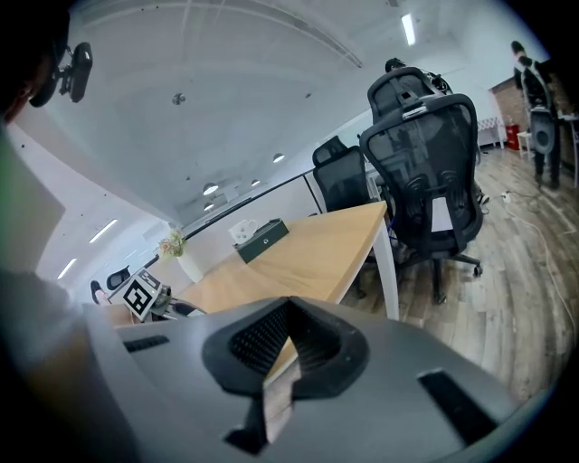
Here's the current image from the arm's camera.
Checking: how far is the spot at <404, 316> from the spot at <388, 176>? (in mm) Around 816 millimetres
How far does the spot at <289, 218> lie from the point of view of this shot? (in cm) Around 114.3 centimetres
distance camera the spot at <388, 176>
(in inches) Around 21.2 inches
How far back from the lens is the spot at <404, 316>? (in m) Around 0.599 metres
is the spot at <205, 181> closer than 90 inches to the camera No
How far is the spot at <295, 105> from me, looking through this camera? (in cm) Around 340.1 centimetres
